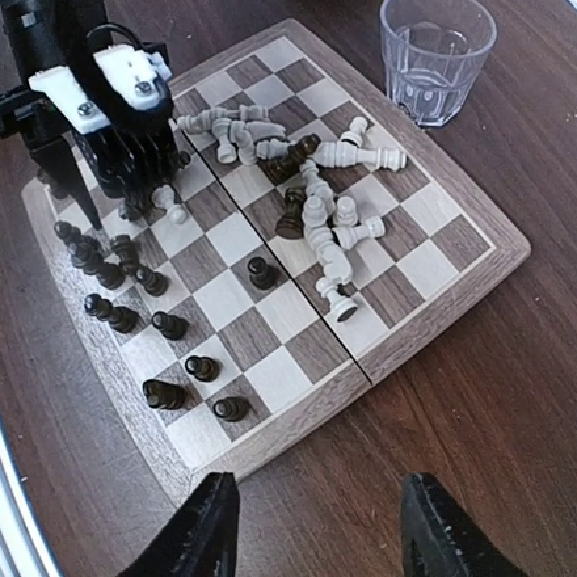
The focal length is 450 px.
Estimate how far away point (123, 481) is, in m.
0.26
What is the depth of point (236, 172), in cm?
30.8
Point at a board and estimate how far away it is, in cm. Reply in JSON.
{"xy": [298, 363], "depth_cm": 26.0}
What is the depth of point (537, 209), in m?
0.32
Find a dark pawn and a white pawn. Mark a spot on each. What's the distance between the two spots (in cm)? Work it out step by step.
Dark pawn: at (172, 327), depth ≈ 25.7 cm
White pawn: at (341, 307), depth ≈ 25.5 cm
Gap across the image ≈ 10.2 cm
Depth gap = 25.7 - 25.5 = 0.2 cm
Total distance = sqrt(gap across the image^2 + depth gap^2) = sqrt(10.2^2 + 0.2^2) = 10.2 cm
